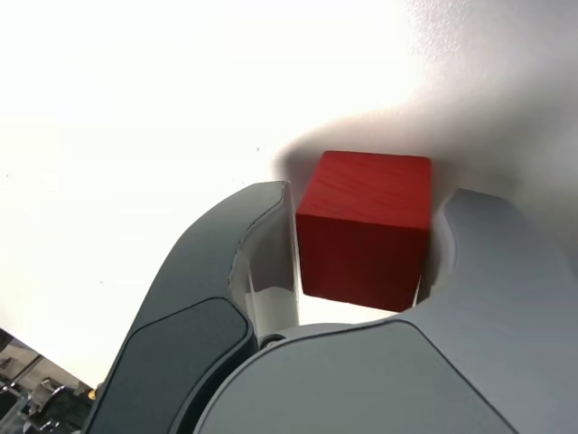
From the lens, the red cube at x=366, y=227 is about 0.10m away.
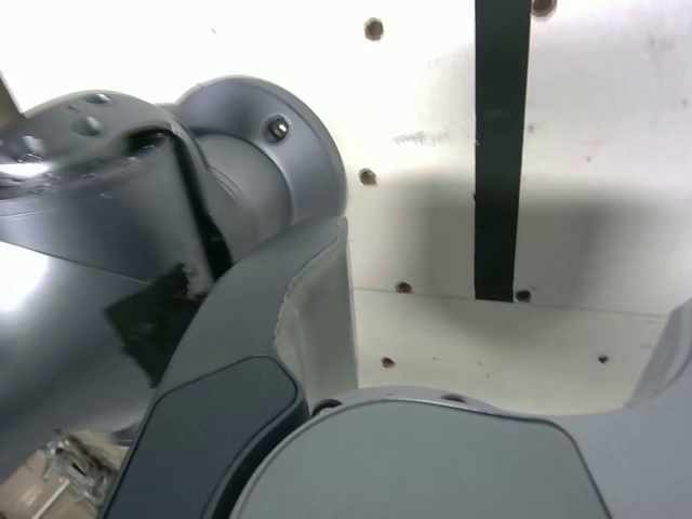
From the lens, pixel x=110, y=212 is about 0.12m away.
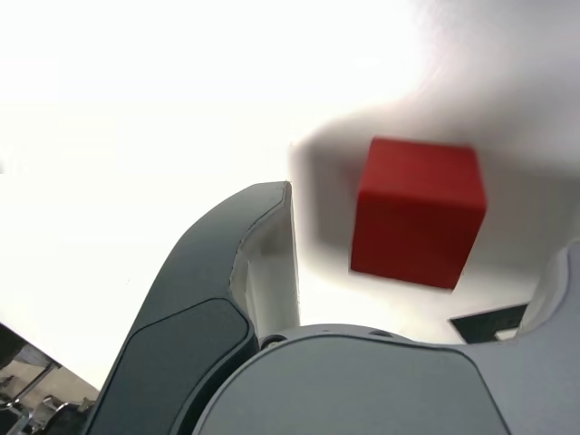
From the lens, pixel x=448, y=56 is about 0.12m away.
